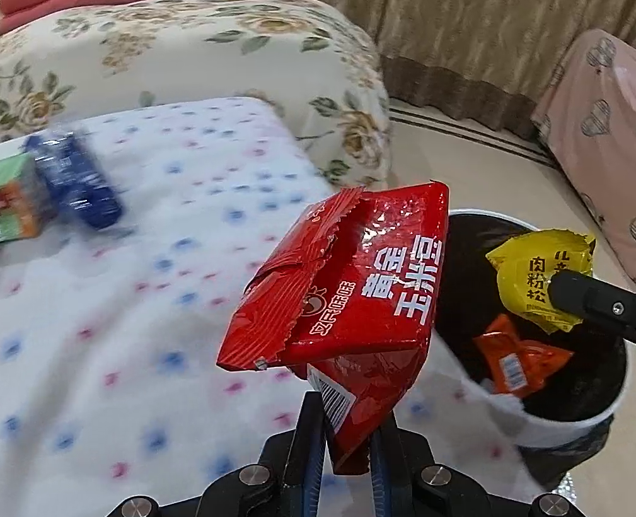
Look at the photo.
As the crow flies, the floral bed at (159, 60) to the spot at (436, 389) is 89.5 cm.
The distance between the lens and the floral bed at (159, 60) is 75.9 cm.
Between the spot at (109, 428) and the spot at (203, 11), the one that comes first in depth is the spot at (109, 428).
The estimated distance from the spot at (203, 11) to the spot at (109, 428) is 103.8 cm.
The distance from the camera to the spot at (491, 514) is 5.4 cm.
